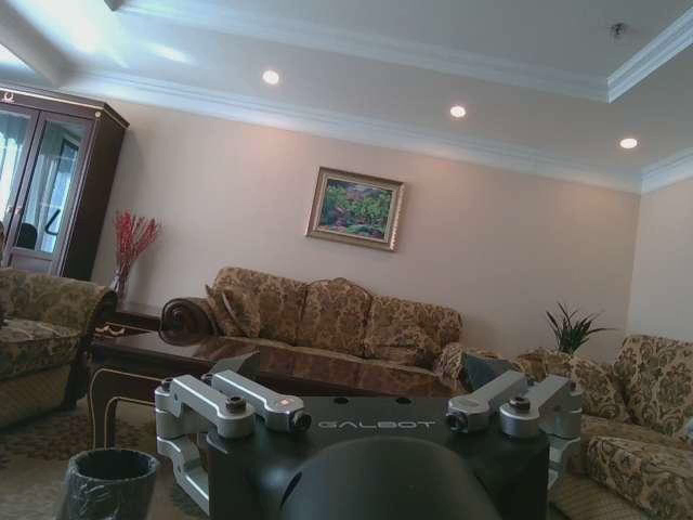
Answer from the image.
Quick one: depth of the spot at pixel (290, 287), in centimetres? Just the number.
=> 345.5
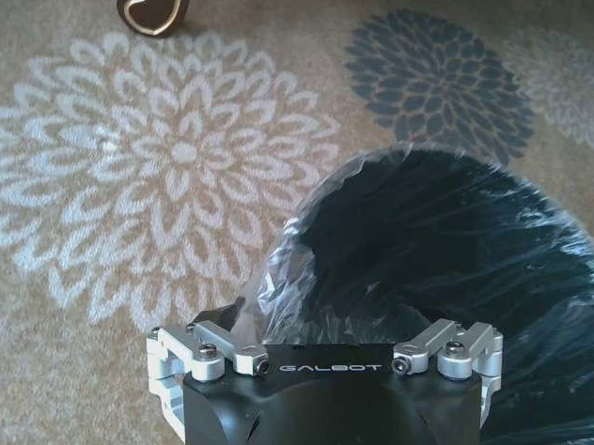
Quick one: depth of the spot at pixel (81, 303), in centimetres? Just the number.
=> 37.5
